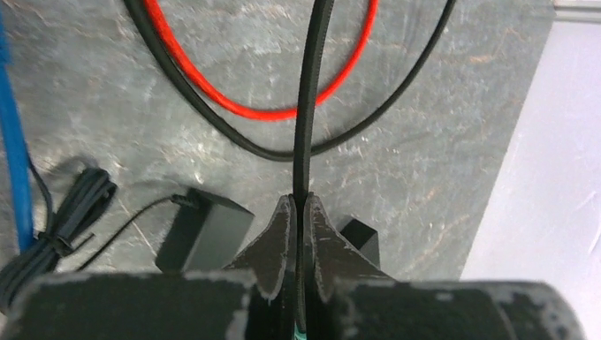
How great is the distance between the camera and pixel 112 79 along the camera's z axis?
172 mm

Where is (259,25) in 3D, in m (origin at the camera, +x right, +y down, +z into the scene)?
(-0.024, -0.084, 0.218)

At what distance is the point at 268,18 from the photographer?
0.22 meters

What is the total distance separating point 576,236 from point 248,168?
2.064 feet

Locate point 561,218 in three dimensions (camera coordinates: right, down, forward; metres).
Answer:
(0.442, 0.082, 0.639)

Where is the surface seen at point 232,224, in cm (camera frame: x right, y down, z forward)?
(-3.9, 3.1, 22.0)

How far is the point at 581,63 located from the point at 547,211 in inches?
10.26

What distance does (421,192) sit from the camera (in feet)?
1.50

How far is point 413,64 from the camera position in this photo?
0.35 m

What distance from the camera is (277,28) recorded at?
228 mm

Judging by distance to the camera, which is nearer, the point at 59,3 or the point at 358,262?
the point at 358,262

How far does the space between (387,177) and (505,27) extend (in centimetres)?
28.1

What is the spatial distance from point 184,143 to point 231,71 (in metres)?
0.05

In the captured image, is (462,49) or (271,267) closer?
(271,267)

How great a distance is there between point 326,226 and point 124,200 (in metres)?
0.13

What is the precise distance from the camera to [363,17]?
0.921ft

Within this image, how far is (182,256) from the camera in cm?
20.8

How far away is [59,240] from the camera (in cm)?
15.0

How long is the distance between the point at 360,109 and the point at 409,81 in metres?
0.07

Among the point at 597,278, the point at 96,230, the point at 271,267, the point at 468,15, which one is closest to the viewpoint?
the point at 271,267

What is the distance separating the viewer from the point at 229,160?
0.24 m

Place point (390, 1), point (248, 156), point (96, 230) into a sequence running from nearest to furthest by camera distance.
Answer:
point (96, 230) < point (248, 156) < point (390, 1)

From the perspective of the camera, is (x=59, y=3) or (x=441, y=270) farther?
(x=441, y=270)
